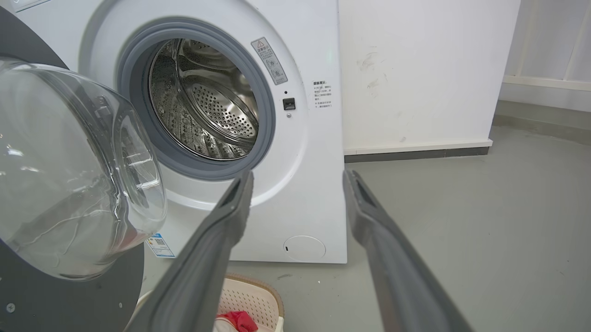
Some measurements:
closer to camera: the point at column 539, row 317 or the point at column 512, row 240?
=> the point at column 539, row 317
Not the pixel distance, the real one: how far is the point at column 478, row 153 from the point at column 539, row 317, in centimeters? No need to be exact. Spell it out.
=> seventy-four centimetres
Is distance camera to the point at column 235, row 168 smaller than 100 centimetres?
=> yes
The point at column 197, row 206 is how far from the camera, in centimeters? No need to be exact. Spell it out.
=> fifty-nine centimetres
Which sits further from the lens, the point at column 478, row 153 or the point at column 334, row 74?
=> the point at column 478, row 153
